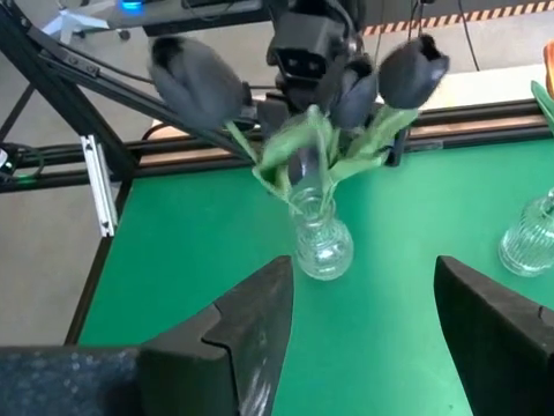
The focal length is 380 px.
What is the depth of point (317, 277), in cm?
46.9
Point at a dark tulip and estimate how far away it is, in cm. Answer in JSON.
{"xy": [413, 68], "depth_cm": 22.6}
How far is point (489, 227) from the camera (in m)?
0.51
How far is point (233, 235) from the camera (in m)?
0.55
